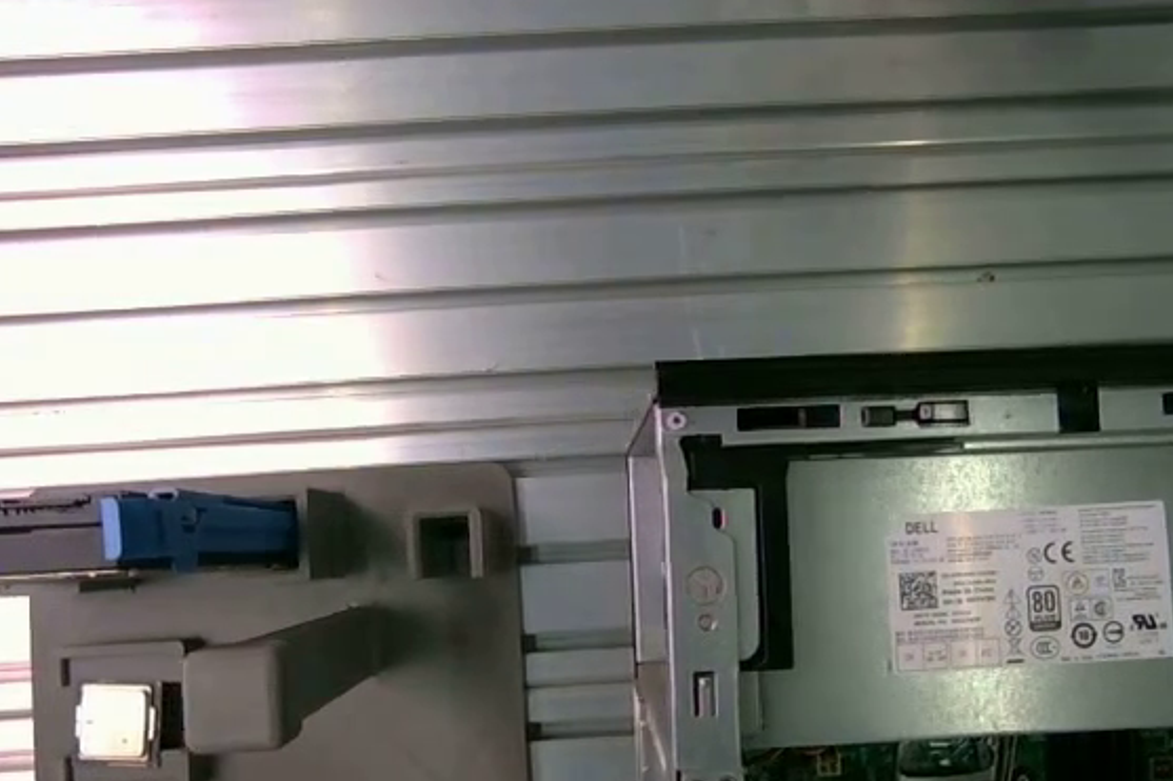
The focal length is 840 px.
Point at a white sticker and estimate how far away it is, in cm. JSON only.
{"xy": [1068, 584], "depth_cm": 22.2}
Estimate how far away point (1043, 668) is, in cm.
22.2
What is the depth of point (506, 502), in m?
0.375
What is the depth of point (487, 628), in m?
0.373
